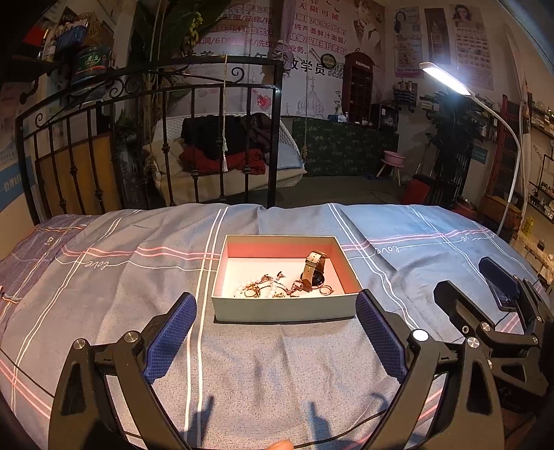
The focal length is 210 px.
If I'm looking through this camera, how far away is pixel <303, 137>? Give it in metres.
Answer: about 2.262 m
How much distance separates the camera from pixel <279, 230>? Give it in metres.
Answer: about 0.469 m
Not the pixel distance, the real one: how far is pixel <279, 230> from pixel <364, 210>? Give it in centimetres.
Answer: about 27.7 cm
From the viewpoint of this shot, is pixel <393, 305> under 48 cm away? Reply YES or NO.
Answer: YES
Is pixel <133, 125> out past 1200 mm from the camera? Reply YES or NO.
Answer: YES
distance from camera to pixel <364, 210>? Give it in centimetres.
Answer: about 57.9 cm
